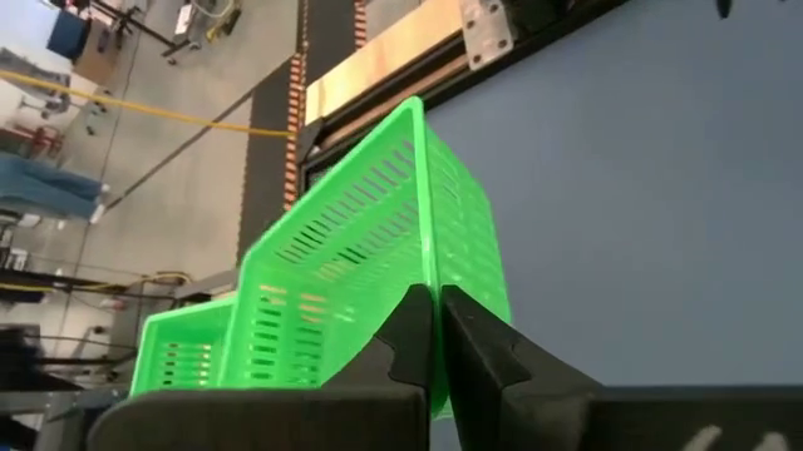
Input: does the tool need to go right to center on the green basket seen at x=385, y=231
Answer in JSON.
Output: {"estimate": false}
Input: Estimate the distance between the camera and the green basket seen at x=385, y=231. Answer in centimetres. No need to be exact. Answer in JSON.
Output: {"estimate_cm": 21}
